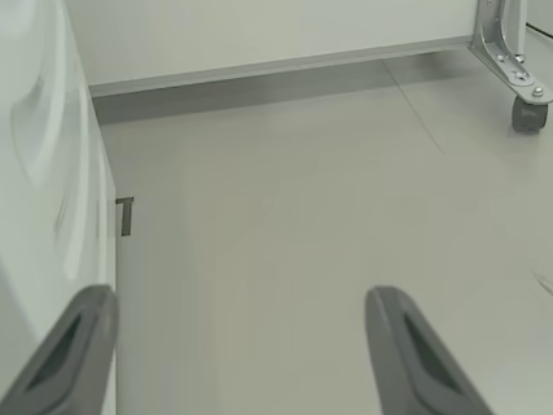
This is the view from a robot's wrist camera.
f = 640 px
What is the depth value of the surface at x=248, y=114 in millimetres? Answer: 1041
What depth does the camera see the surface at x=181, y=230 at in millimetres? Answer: 807
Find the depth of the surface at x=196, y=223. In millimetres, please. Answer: 815
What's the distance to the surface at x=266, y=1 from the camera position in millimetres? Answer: 918
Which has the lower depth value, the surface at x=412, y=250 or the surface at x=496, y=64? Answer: surface at x=412, y=250
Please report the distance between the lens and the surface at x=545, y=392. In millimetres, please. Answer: 581
